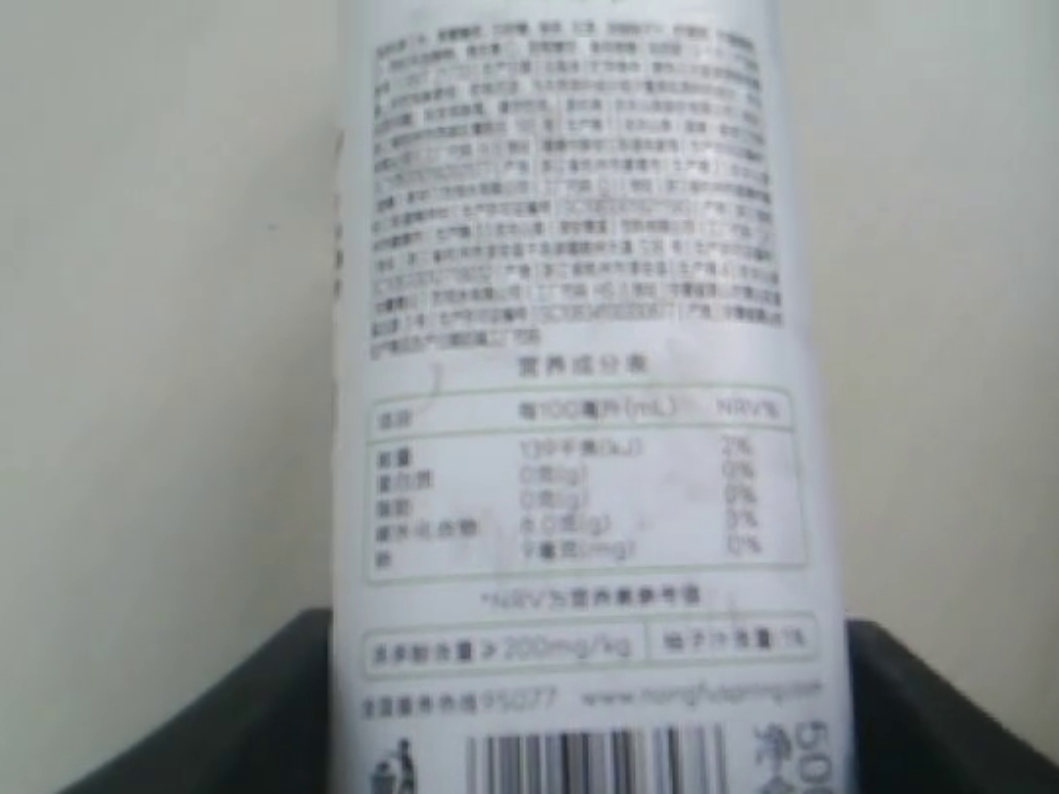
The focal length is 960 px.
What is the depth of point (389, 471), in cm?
10.7
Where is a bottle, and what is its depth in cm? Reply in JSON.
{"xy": [591, 700], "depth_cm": 9.8}
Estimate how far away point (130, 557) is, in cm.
17.7
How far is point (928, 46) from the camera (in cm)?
19.7
